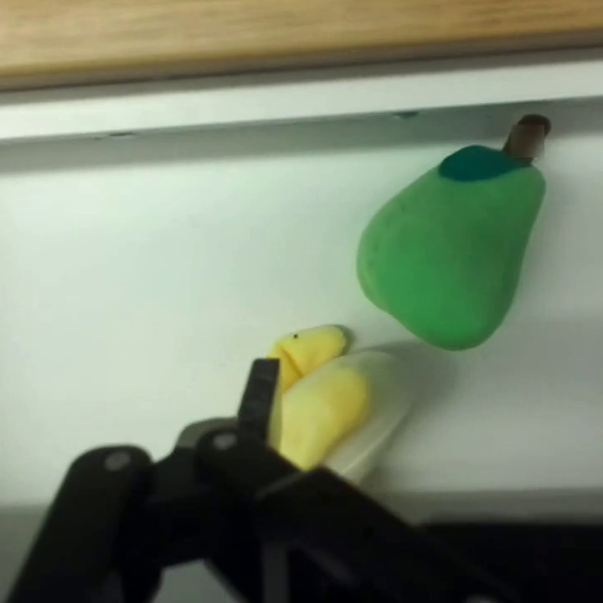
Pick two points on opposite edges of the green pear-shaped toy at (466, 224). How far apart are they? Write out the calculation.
Actual size ≈ 5.6 cm
Edges: (388, 201), (529, 243)
Size in pixels = √((529 − 388)² + (243 − 201)²) = 147 px
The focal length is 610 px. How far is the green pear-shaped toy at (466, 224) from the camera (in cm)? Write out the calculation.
Distance = focal length × actual size ÷ size in pixels = 610 × 5.6 ÷ 147 = 23.2 cm
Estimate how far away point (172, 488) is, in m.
0.111
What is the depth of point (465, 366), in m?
0.286
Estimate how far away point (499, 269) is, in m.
0.223
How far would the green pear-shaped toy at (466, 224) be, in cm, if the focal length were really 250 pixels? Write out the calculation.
Distance = focal length × actual size ÷ size in pixels = 250 × 5.6 ÷ 147 = 9.5 cm
